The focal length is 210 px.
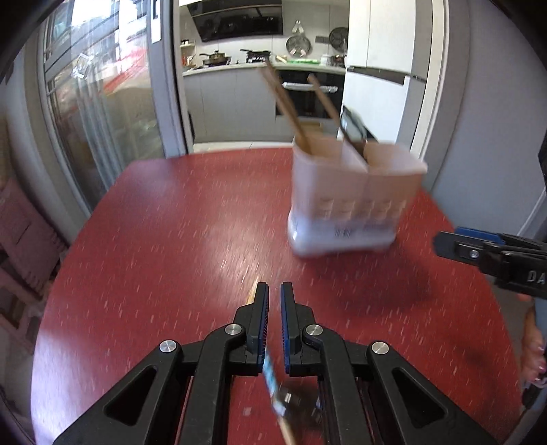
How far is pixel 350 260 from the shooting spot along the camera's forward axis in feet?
0.863

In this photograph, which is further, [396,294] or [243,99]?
[243,99]

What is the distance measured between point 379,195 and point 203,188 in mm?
307

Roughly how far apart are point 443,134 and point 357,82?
0.715 metres

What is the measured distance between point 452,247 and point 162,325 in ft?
0.918

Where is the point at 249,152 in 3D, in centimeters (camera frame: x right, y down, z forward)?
(-6.5, -19.9, 48.8)

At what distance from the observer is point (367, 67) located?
0.655 metres

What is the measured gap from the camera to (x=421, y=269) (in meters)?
0.247

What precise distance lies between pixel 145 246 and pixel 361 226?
0.301 meters

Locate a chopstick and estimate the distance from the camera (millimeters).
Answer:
(268, 374), 163 millimeters

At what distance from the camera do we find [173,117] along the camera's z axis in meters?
0.447

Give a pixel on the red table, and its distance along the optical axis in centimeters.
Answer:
[171,240], 28.5 centimeters

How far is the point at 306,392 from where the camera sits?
0.487 ft

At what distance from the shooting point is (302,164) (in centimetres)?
18.7

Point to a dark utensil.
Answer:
[352, 130]

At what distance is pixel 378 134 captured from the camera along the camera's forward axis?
2.113 ft

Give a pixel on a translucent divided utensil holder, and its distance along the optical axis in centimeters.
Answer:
(352,199), 20.3 centimeters

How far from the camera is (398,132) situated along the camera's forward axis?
0.501 metres

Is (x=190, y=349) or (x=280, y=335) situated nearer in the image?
(x=190, y=349)

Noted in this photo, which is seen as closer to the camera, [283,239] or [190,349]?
[190,349]

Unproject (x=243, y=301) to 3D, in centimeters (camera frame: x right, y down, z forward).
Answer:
(-3.6, 7.4, 22.3)

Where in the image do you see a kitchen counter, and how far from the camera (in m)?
(239, 66), 1.355 m
